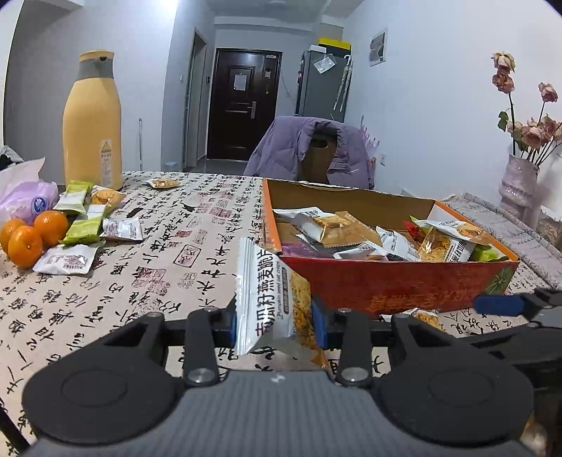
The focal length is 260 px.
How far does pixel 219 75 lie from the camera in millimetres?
3952

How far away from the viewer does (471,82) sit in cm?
84.5

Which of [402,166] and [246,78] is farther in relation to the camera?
[246,78]

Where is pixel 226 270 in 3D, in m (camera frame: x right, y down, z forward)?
(-0.059, 0.040, 0.287)

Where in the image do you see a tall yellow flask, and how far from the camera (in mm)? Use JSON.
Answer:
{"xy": [93, 123], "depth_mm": 378}

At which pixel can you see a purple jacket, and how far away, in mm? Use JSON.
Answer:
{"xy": [281, 145], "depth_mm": 1170}

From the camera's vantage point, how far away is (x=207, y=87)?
384.7cm

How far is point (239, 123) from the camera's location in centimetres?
437.9

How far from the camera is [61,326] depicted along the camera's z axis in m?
0.163

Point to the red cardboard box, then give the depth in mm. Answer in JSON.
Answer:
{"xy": [386, 288], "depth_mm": 215}

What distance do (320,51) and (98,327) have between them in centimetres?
326.9

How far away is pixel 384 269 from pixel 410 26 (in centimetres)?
204.2

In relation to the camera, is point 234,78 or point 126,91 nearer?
point 126,91

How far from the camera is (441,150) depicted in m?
1.172

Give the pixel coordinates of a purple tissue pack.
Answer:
(28, 200)

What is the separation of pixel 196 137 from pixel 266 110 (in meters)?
1.404

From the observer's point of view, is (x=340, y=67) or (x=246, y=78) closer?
(x=340, y=67)

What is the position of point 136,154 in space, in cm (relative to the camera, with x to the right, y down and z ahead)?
(-151.6, -84.7, 241.1)

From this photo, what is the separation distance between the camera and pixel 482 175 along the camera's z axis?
0.872m

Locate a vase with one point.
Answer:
(520, 190)

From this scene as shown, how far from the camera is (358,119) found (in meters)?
2.425

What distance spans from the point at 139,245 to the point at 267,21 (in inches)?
186.16
